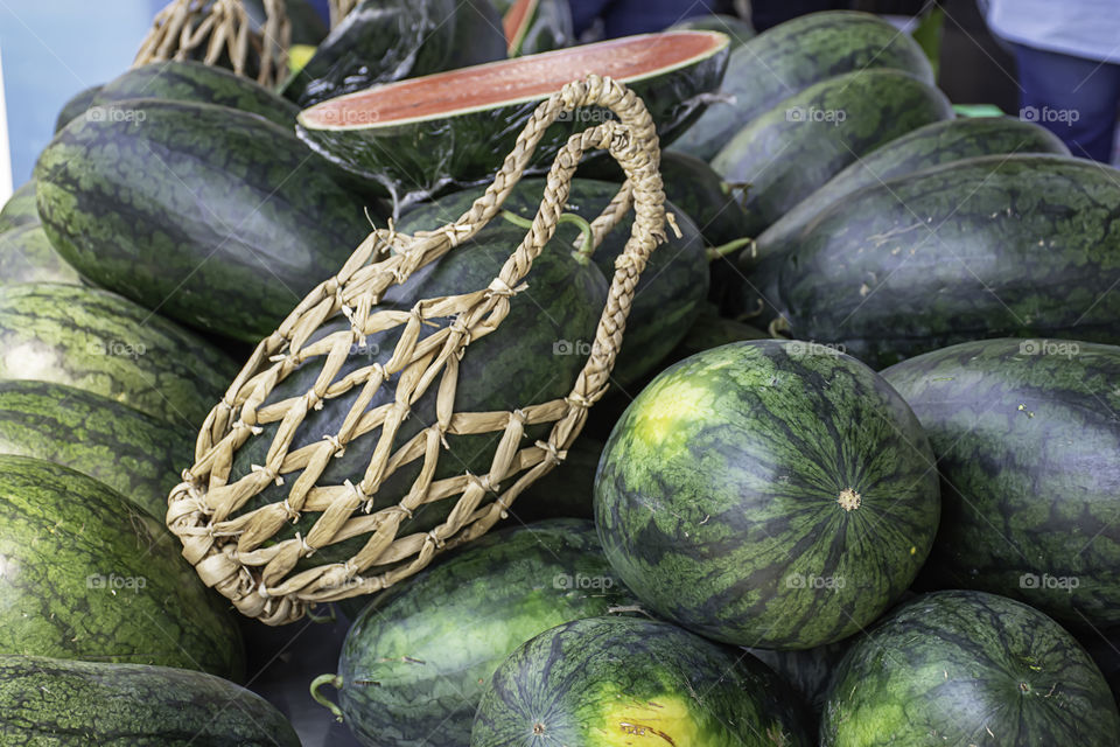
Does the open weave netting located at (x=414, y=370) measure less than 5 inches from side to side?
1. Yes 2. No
2
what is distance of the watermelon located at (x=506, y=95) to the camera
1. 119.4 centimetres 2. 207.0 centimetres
1
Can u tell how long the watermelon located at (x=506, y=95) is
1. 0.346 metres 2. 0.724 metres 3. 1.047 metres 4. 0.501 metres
1
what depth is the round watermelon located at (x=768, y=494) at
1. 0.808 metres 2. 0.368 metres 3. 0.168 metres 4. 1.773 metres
1
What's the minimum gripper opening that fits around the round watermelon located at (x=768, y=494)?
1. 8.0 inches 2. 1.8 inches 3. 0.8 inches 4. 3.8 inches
1
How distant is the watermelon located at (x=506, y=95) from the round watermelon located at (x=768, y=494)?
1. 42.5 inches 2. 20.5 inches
2
